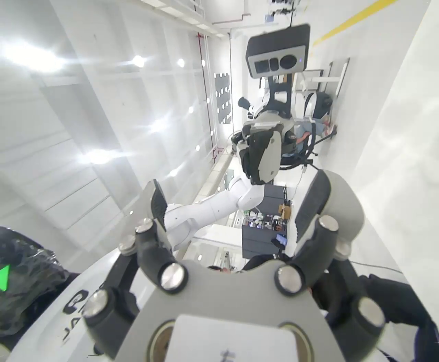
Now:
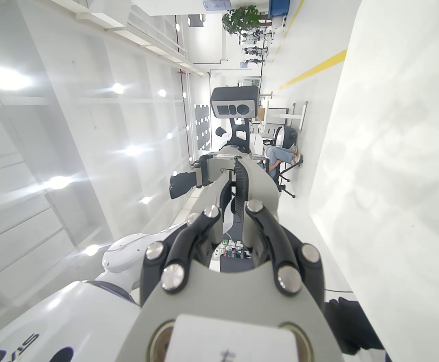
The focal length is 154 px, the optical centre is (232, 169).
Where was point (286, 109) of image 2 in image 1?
[321, 70]
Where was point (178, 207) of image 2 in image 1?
[202, 180]
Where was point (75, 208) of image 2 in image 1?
[117, 179]
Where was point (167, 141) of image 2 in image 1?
[188, 115]
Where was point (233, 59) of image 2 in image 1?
[257, 11]
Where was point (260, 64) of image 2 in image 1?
[290, 15]
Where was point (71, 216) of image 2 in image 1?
[114, 185]
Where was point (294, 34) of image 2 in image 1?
out of view
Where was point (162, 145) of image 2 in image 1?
[184, 120]
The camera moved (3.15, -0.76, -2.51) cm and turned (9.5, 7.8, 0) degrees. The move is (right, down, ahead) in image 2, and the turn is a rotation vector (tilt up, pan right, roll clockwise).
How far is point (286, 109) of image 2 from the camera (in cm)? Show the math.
In image 1: (321, 70)
Lens distortion: small
With the camera's turn undone = (321, 70) rotated by (-9.5, -7.8, 0) degrees = (289, 108)
Shift in x = 289 - 286 = 3 px, too small to triangulate
Depth by eye ~ 342.6 cm
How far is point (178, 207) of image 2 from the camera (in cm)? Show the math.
In image 1: (202, 180)
Lens distortion: small
With the camera's turn undone = (202, 180) rotated by (-9.5, -7.8, 0) degrees = (178, 207)
Shift in x = 178 - 178 = 0 px, too small to triangulate
Depth by eye ~ 697.7 cm
